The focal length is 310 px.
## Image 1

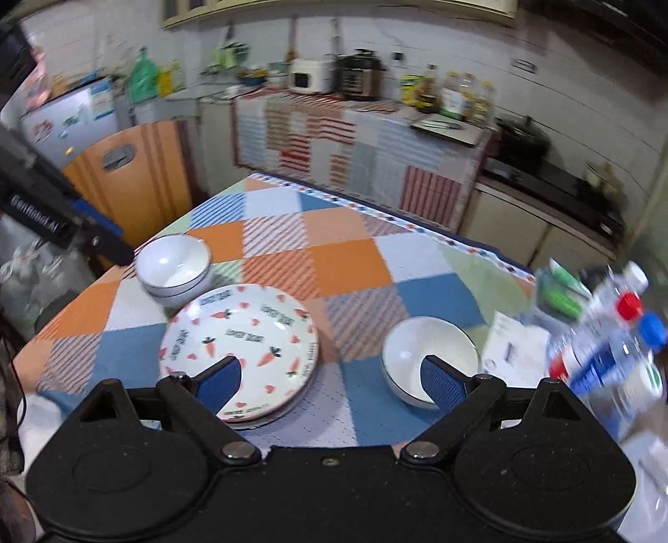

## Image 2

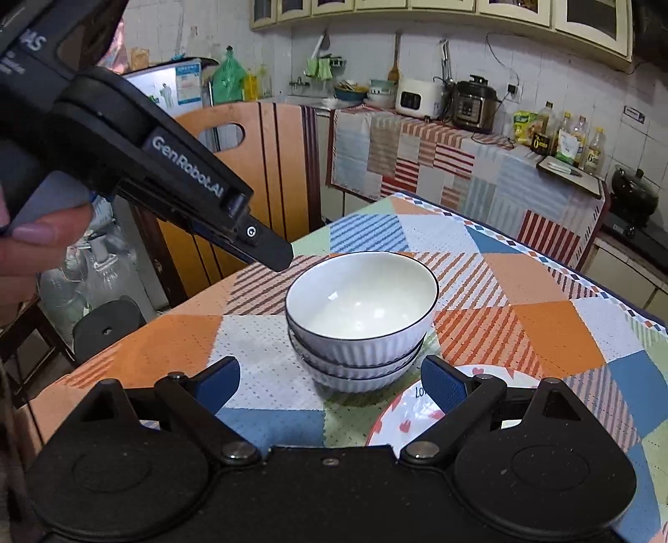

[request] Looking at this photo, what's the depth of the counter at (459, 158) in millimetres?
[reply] 1131
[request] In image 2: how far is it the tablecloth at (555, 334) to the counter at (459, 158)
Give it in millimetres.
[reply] 1032
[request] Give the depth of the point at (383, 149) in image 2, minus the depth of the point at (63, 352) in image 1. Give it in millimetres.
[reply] 992
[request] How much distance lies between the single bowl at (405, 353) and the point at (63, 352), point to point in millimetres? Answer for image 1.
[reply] 543
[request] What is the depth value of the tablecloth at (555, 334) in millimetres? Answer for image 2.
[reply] 334
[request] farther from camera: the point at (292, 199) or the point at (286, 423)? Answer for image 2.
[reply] point at (292, 199)
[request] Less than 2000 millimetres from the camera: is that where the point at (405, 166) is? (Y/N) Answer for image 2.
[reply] Y
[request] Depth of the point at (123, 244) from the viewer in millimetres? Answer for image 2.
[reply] 1192
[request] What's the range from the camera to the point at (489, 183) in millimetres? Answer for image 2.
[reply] 1087
